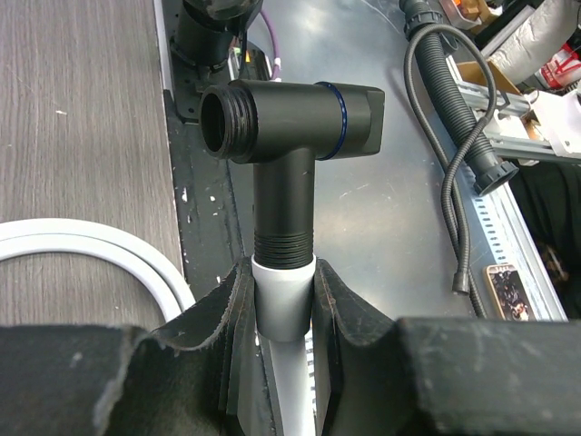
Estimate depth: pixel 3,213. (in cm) Approx. 28.2cm
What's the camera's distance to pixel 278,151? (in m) Approx. 0.103m
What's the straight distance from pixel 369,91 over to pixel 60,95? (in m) Approx. 0.339m
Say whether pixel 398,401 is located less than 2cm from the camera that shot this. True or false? False
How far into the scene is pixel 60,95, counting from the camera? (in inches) Approx. 13.3in
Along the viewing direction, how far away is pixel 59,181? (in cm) Approx. 31.0cm
